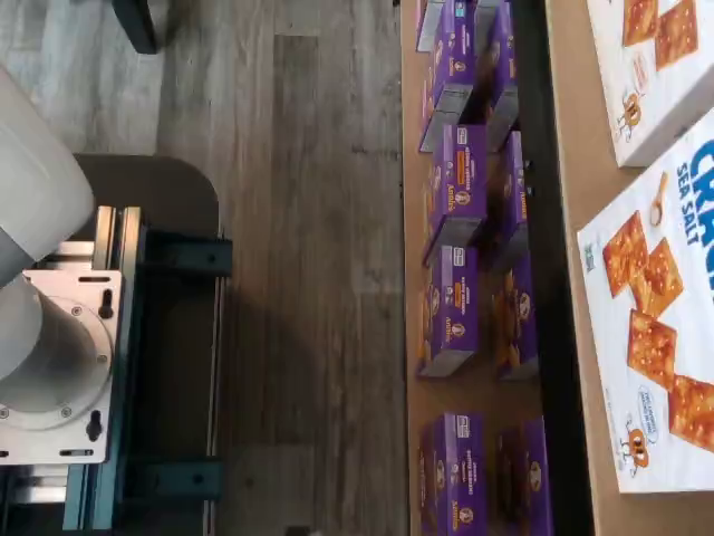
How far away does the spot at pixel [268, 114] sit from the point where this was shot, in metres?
1.433 metres
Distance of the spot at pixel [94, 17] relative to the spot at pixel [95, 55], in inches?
3.8 inches
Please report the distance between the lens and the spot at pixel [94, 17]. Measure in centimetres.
148.2 centimetres
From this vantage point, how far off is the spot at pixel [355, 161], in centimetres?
140.6 centimetres
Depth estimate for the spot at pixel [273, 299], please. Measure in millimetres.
1273 millimetres
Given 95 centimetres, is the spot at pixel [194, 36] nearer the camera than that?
No
